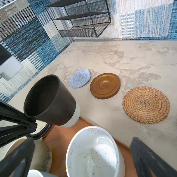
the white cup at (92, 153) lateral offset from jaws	1 inch right
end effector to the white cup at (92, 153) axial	3 inches
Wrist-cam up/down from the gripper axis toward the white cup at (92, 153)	down
